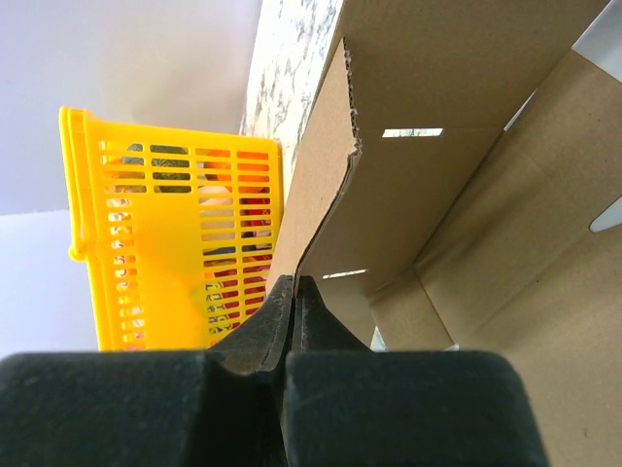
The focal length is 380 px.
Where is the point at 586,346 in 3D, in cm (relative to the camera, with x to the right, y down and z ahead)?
(10.7, 4.3, 14.7)

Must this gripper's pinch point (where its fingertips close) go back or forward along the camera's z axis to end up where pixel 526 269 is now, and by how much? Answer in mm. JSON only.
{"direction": "forward", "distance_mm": 22}

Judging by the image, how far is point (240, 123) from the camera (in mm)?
745

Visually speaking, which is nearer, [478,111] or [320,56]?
[478,111]

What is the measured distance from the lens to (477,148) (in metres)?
0.181

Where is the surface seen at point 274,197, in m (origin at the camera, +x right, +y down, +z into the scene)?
(-0.051, -0.051, 0.504)

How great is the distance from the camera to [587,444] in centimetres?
15.0

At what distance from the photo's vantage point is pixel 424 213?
0.693 feet

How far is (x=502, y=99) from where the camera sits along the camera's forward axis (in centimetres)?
15.9

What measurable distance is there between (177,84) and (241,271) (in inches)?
13.73

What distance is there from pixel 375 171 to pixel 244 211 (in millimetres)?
343

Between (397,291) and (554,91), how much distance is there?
5.88 inches

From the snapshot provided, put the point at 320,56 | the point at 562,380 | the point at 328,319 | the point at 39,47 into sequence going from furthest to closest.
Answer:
the point at 39,47 → the point at 320,56 → the point at 562,380 → the point at 328,319

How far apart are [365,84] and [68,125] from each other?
0.367m

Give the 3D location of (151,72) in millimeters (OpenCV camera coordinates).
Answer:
(-255, -256, 594)

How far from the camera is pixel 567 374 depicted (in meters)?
0.155

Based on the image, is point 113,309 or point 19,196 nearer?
point 113,309

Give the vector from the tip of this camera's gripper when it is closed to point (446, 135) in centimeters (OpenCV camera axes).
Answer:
(6.5, -6.3, 1.8)

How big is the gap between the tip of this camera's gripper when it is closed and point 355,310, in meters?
0.131

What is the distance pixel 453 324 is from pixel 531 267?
6.7cm

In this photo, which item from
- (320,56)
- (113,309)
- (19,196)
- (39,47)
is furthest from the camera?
(19,196)

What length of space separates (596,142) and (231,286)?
0.425 m

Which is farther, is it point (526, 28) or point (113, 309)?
point (113, 309)

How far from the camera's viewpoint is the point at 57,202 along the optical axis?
803 millimetres

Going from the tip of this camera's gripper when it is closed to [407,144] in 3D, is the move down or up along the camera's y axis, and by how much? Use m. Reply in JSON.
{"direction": "up", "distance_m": 0.059}

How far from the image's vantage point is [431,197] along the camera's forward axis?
0.201 m

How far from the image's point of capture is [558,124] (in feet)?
0.499
